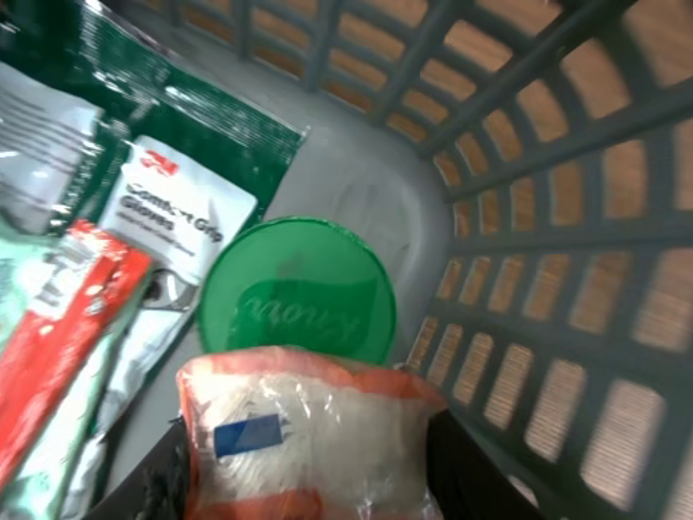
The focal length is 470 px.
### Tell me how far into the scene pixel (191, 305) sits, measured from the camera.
About 21.7cm.

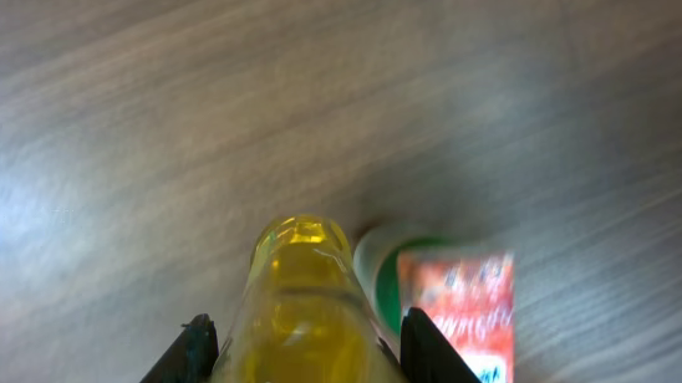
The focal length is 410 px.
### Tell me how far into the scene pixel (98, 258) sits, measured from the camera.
About 26.7cm.

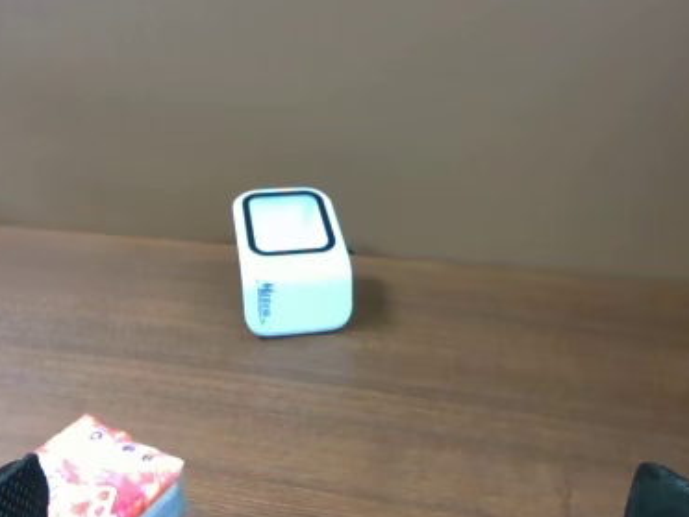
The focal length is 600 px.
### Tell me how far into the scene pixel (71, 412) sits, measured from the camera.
About 39.3cm.

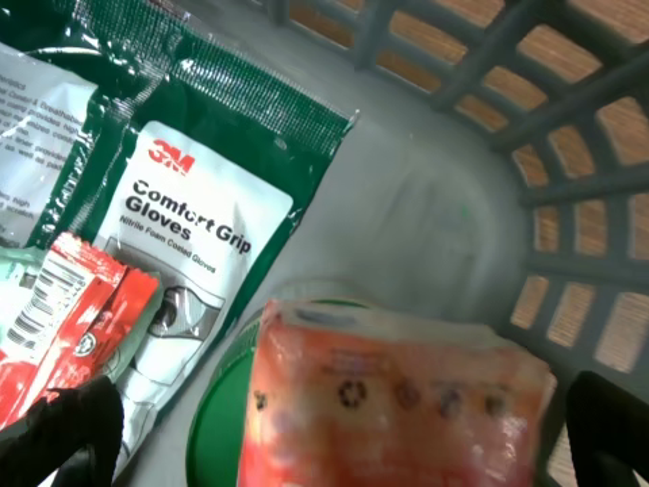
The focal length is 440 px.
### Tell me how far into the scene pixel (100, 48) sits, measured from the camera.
About 16.4cm.

